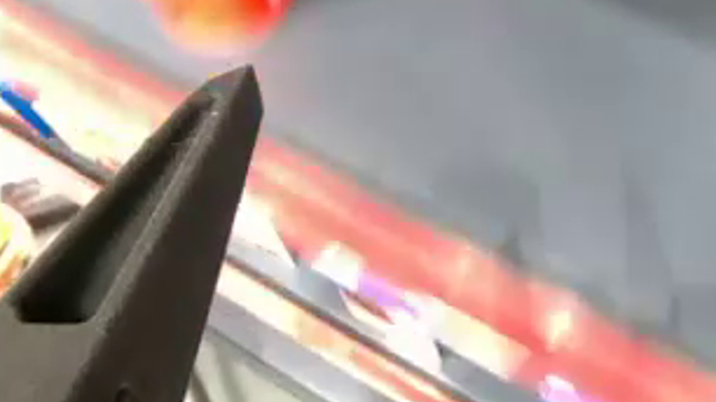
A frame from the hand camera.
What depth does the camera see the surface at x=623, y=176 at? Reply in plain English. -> About 0.331m.
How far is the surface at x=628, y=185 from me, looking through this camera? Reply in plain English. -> Somewhere near 0.328m.
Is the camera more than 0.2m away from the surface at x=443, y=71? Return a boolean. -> true
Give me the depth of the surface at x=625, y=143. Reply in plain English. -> 0.339m or so.
